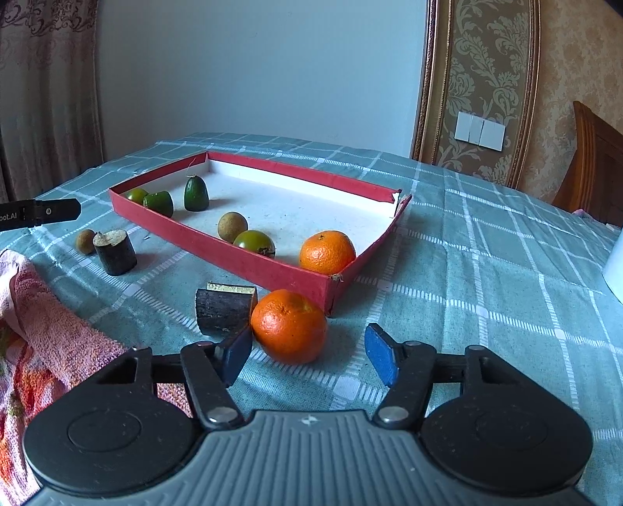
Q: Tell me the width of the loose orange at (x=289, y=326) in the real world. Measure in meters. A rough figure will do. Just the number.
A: 0.04
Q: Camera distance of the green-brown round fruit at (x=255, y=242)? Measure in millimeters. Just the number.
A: 222
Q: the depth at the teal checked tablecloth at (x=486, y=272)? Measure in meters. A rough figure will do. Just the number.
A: 0.26
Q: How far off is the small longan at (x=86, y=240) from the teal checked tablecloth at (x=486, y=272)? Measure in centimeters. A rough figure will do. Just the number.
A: 41
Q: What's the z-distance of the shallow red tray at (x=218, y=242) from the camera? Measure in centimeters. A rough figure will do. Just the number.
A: 21
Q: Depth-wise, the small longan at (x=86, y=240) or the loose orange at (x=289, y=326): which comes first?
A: loose orange
